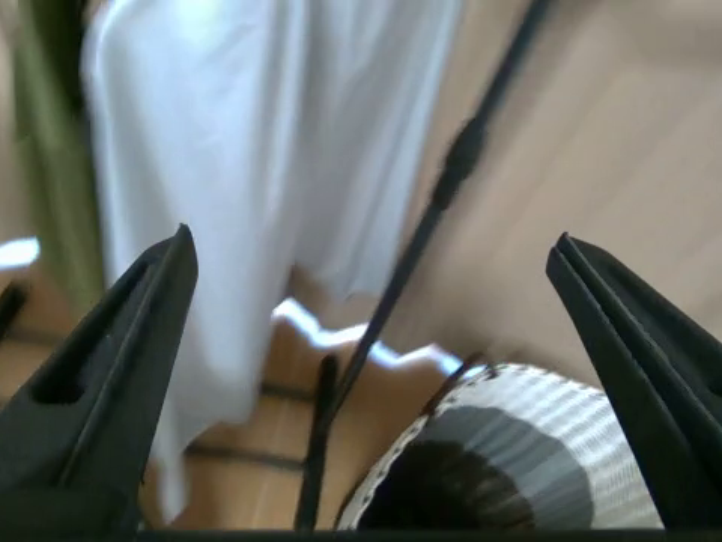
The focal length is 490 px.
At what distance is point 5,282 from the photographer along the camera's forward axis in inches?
37.80

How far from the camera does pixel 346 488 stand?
1.00 metres

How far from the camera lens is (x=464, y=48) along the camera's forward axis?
0.65 metres

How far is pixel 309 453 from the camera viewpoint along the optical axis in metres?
0.99

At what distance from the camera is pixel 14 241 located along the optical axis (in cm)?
92.7

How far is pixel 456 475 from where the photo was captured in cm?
101.4
